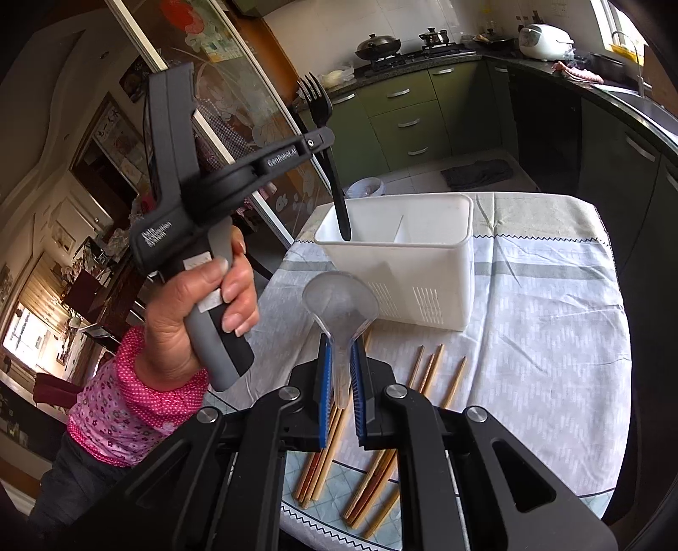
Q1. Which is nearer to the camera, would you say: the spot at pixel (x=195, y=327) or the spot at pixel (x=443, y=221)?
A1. Closer: the spot at pixel (x=195, y=327)

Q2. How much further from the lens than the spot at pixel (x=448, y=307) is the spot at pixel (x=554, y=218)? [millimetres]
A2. The gap is 52 mm.

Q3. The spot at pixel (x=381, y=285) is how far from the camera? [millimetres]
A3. Somewhere near 263 mm.

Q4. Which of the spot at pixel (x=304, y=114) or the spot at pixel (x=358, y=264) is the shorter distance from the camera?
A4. The closer one is the spot at pixel (x=358, y=264).

